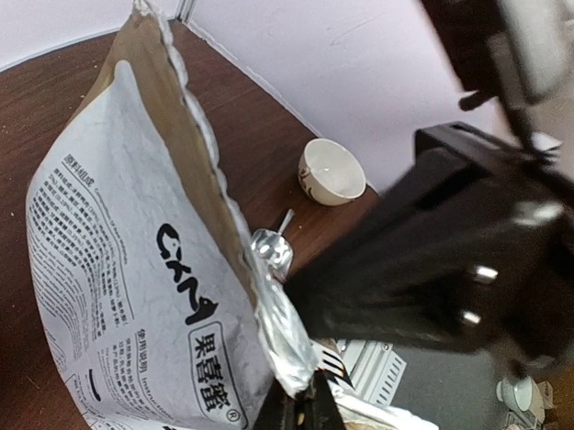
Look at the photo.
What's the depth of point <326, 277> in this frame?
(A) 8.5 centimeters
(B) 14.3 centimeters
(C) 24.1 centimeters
A

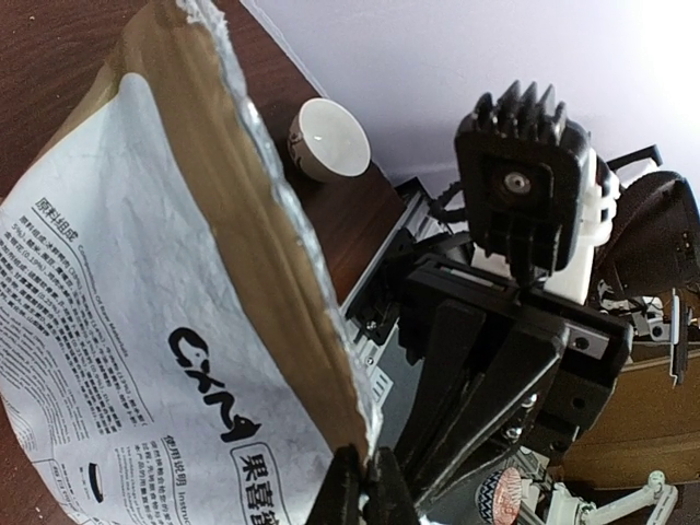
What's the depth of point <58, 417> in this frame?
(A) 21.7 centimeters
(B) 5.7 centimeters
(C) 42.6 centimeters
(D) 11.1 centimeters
D

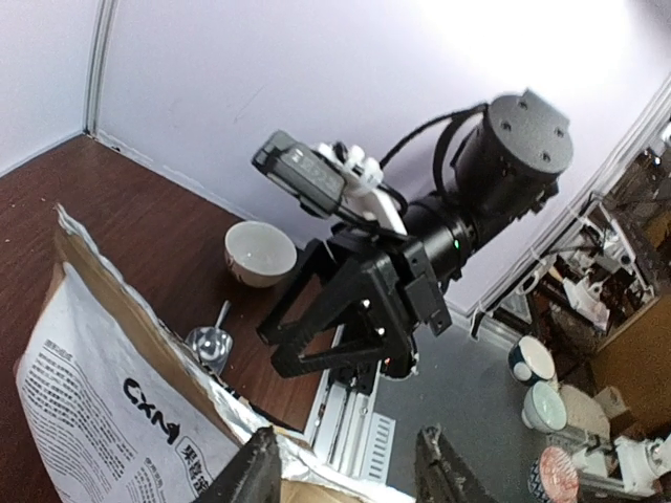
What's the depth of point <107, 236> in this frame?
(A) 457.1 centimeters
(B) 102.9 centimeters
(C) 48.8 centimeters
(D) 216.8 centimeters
C

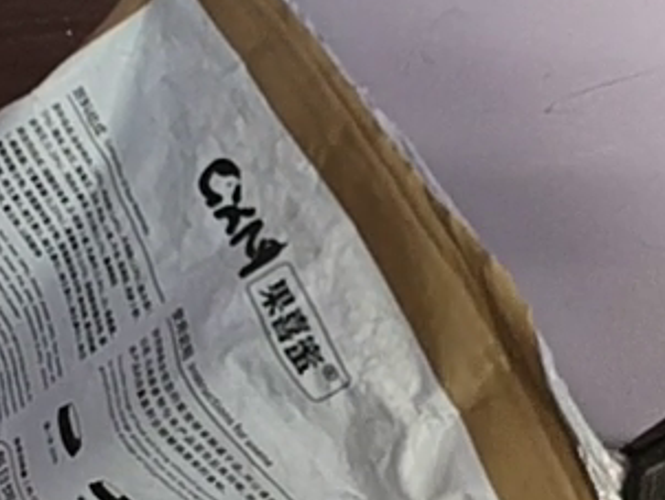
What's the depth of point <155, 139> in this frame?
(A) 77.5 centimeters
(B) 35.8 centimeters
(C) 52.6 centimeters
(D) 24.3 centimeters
D

